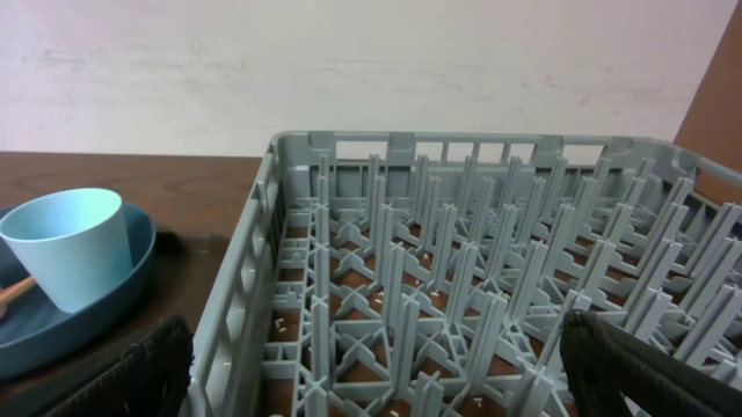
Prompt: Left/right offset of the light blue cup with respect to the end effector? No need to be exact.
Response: The TCP must translate sideways to align with the light blue cup, by 22 centimetres left.

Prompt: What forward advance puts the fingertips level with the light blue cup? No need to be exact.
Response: The axial distance from the jaws to the light blue cup is 16 centimetres.

